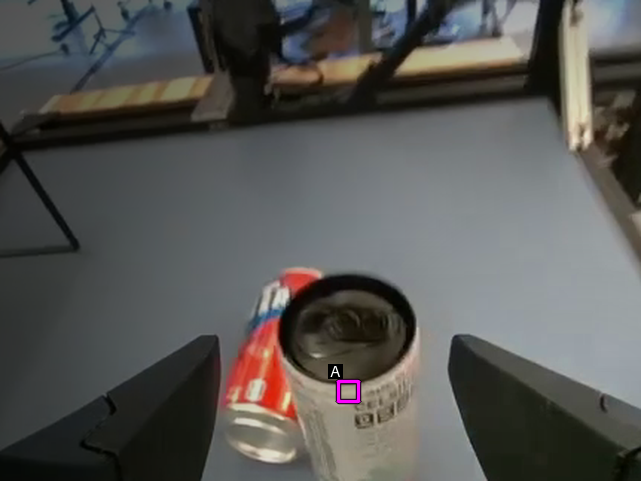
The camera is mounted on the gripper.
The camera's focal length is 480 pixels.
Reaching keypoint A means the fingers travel one centimetre right, four centimetres down and five centimetres forward.
